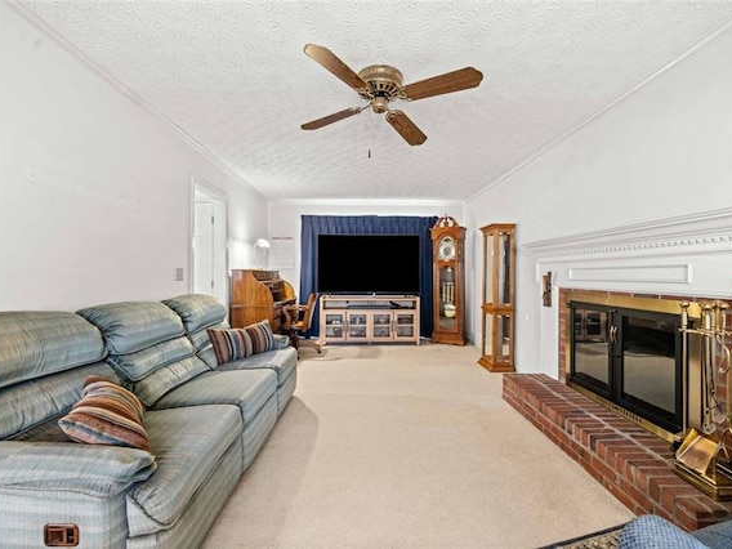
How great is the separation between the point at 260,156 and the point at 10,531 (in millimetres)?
3494

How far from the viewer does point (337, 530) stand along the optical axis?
179cm

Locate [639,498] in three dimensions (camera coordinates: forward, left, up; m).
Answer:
(1.83, -1.36, -1.11)

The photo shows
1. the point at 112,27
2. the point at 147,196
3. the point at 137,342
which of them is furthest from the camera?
the point at 147,196

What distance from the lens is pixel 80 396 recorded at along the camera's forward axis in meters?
1.81

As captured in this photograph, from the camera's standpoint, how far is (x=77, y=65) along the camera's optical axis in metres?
2.24

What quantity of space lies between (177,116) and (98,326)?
5.93ft

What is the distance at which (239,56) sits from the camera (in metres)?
2.16

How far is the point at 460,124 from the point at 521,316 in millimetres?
2381

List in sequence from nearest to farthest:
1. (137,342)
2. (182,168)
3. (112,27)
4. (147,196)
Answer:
1. (112,27)
2. (137,342)
3. (147,196)
4. (182,168)

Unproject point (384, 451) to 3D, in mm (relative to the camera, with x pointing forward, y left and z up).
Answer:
(2538, -130, -1196)

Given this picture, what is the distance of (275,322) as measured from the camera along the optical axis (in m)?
4.86

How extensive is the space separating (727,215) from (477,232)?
4.34 m

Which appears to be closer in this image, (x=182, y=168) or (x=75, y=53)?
(x=75, y=53)

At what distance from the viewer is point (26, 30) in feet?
6.25

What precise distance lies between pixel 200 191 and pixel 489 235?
340 centimetres

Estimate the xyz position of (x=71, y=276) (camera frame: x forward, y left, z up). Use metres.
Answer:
(2.21, 1.68, -0.01)

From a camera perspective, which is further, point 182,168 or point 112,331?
point 182,168

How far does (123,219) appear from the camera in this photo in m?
2.67

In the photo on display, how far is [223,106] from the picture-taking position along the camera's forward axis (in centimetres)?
285

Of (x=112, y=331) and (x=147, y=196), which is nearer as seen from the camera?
(x=112, y=331)

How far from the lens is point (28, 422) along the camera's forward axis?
155cm

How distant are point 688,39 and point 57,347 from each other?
3.46m
